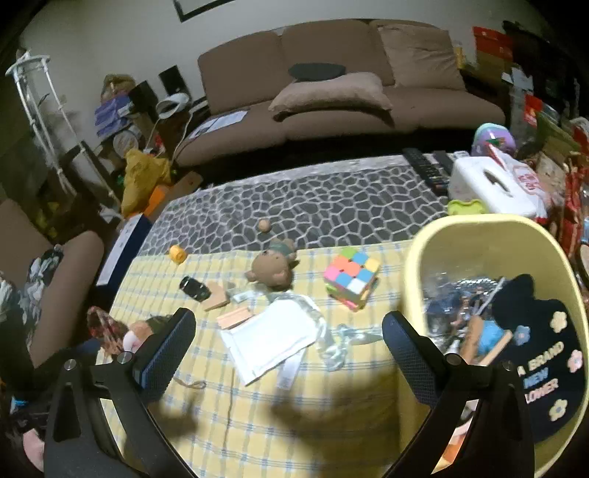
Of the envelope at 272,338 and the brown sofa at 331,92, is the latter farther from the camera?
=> yes
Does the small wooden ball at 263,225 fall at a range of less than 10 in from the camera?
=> no
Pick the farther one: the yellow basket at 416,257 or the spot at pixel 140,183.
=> the spot at pixel 140,183
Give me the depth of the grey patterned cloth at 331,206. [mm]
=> roughly 442 mm
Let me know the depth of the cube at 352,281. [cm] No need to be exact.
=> roughly 27 cm
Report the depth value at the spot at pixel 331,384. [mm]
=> roughly 237 mm
